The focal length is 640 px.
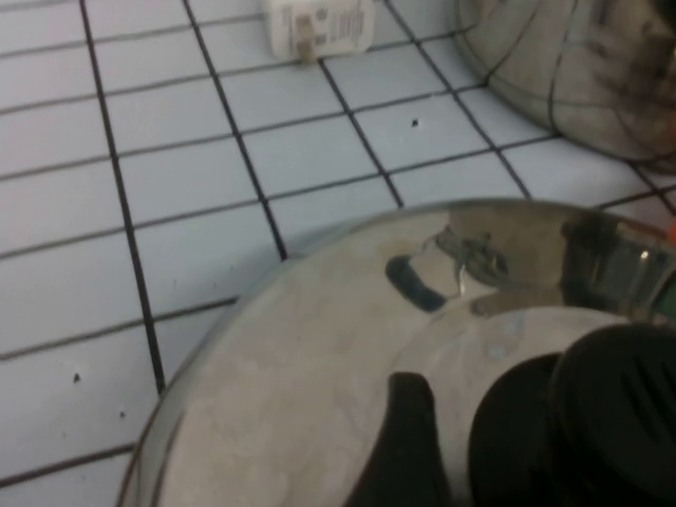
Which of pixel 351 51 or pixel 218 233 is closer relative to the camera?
pixel 218 233

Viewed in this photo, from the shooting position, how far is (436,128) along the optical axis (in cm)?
28.2

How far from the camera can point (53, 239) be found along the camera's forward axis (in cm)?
23.5

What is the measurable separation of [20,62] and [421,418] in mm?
297

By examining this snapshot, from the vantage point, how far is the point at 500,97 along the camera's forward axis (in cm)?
29.6

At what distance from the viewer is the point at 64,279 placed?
8.78 inches

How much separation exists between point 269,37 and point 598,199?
6.72 inches

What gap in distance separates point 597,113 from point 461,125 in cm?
5.5

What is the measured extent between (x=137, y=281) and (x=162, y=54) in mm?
146

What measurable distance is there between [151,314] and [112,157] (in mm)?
87

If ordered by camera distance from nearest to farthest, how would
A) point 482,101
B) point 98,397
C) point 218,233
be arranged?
point 98,397 < point 218,233 < point 482,101

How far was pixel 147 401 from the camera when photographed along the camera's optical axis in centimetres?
19.2

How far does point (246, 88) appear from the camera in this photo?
0.983 ft

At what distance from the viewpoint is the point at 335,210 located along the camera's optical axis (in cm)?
24.7

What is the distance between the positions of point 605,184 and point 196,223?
16.3cm

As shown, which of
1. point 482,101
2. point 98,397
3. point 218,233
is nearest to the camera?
point 98,397

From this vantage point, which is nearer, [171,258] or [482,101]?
[171,258]

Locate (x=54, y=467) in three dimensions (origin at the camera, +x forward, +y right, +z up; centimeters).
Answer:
(17.9, -7.8, -5.7)

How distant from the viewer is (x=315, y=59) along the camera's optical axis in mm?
316

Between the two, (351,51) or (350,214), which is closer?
(350,214)

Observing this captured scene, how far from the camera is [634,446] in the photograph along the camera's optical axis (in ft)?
0.321

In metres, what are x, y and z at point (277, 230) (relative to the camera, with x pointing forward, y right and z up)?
(0.240, -0.021, 0.012)

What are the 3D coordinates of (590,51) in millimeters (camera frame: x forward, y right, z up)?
(248, 99, 81)
